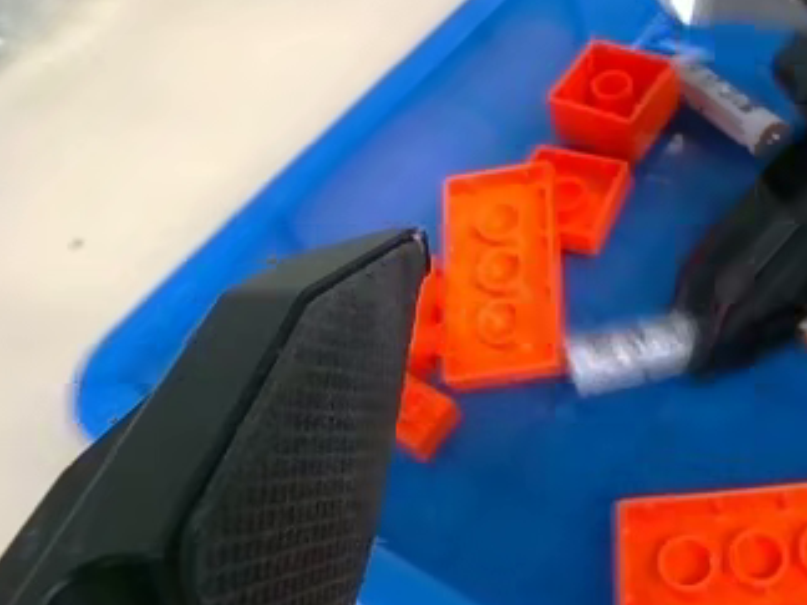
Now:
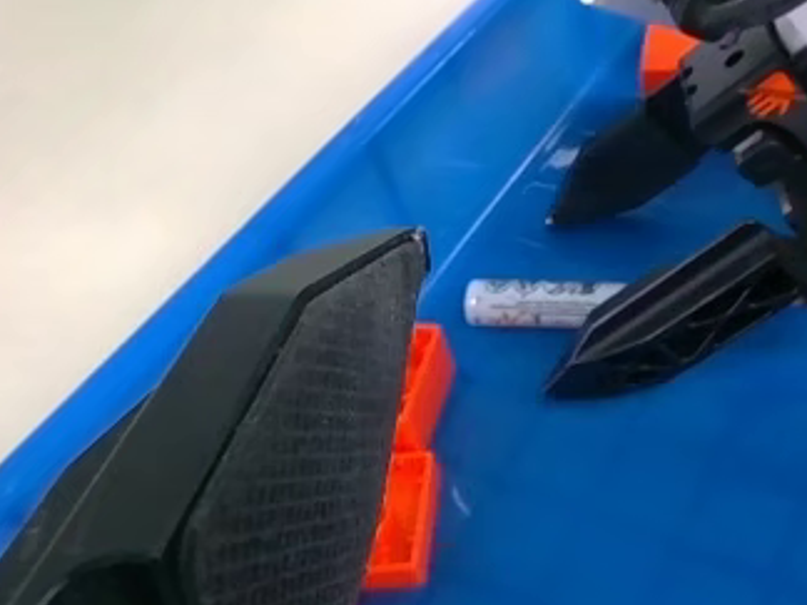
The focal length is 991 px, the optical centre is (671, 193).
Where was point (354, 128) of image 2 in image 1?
out of view
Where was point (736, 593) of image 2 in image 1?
out of view
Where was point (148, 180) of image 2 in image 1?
out of view
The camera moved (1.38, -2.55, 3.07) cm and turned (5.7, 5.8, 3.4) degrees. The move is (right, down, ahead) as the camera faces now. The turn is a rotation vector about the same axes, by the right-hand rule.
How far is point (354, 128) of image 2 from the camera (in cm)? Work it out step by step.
Same point in image 1: out of view, so can't triangulate
Depth ~ 25.5 cm
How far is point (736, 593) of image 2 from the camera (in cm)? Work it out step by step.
Same point in image 1: out of view, so can't triangulate
Depth ~ 21.5 cm
